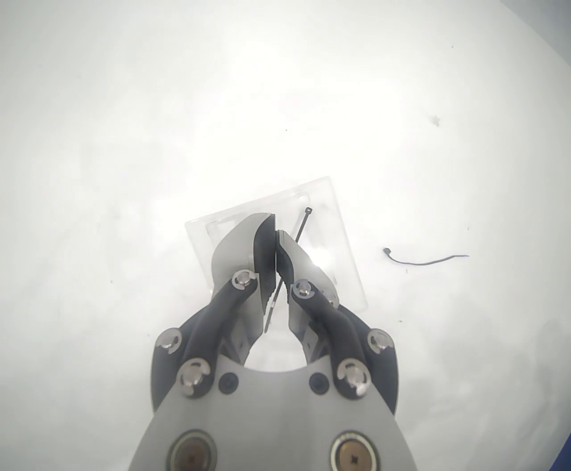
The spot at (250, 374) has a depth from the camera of 68 millimetres.
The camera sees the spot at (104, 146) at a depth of 155 millimetres.
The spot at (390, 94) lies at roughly 184 millimetres from the camera.
